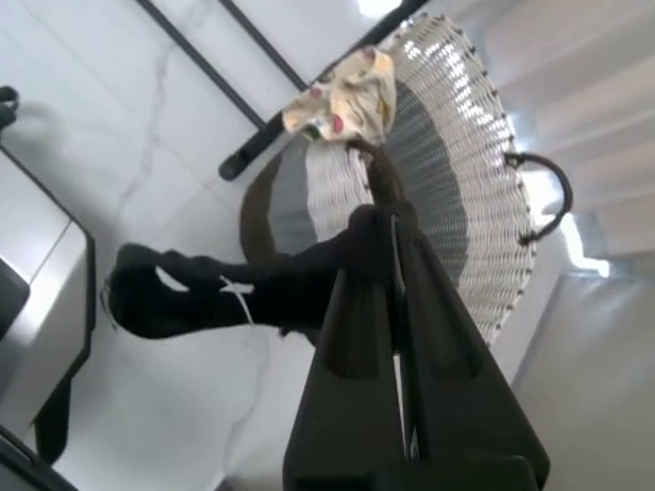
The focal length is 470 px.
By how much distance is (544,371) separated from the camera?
4.038 feet

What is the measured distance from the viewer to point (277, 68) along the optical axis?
40.78 inches

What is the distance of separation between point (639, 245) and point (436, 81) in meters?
0.893

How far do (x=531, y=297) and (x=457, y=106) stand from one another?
78.4 centimetres

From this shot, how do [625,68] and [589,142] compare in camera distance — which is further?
[589,142]

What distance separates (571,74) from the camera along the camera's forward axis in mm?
1070

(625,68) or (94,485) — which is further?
(625,68)

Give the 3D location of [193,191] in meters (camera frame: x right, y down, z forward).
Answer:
(-0.261, -0.105, 0.927)

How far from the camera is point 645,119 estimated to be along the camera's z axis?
3.343 feet

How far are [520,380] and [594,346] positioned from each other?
20.9 cm

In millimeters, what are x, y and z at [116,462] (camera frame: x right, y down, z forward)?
(-367, 379, 823)

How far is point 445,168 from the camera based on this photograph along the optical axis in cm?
83.9

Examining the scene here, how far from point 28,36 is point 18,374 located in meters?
0.596

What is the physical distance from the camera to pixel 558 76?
1079mm

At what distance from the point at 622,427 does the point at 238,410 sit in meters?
0.842

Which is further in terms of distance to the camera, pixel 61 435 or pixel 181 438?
pixel 181 438

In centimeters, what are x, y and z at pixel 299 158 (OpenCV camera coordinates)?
(-4.2, -13.2, 71.5)

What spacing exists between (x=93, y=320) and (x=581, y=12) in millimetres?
1093

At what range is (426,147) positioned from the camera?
2.803 feet

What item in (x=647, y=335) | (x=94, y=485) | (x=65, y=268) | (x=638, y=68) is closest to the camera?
(x=65, y=268)

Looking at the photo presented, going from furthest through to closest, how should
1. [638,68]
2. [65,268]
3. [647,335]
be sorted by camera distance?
[647,335], [638,68], [65,268]

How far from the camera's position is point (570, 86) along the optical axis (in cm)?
109.1

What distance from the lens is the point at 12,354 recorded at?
0.560m
